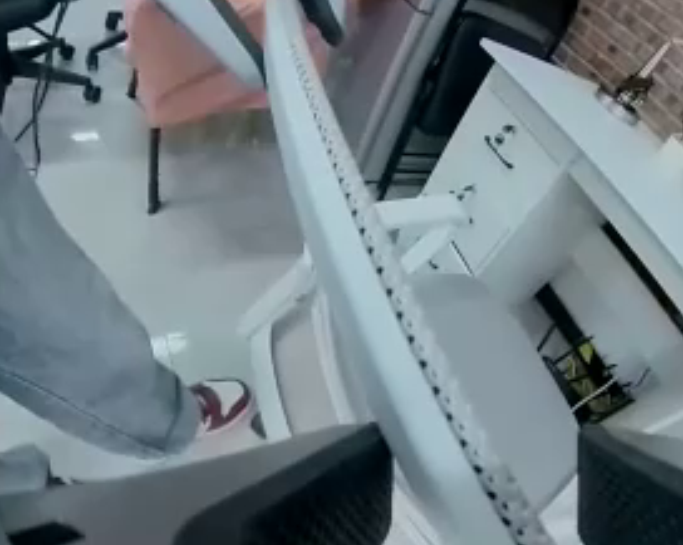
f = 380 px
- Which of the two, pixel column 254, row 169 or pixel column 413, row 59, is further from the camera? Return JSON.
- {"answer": "pixel column 254, row 169"}
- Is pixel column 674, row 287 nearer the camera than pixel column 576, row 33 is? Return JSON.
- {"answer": true}
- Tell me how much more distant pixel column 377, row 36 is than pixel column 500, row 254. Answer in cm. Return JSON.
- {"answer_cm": 19.0}
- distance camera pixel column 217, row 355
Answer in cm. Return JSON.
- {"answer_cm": 98.2}
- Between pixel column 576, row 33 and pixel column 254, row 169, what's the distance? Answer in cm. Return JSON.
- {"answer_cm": 123.9}
